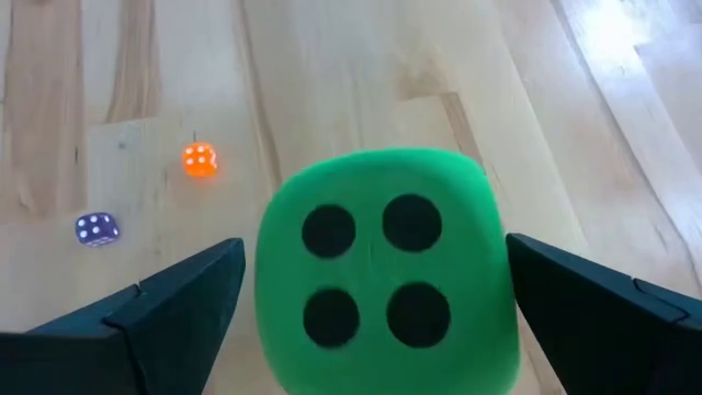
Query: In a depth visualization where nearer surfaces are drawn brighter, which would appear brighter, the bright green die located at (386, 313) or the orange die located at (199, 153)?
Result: the bright green die
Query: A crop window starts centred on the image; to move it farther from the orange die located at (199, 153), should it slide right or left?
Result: right
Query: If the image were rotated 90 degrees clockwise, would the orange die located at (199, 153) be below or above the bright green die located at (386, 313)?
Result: above
